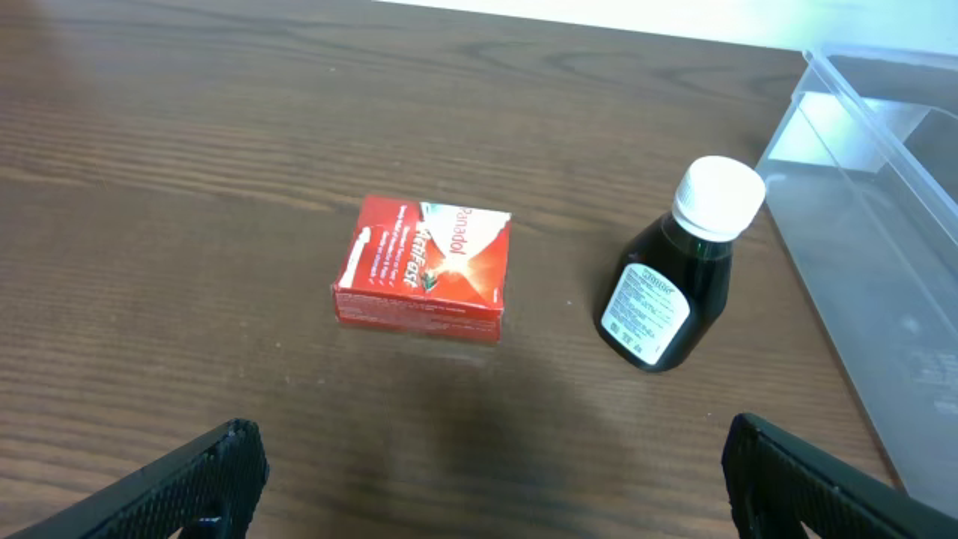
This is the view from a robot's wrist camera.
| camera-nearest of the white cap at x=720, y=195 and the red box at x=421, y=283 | white cap |
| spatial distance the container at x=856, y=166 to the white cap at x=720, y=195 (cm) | 16.6 |
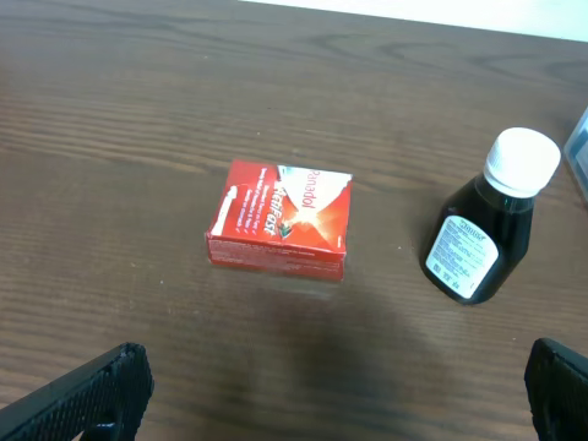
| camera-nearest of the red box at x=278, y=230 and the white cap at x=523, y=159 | white cap |
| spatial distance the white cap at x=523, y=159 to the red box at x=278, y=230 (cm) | 13.9 |
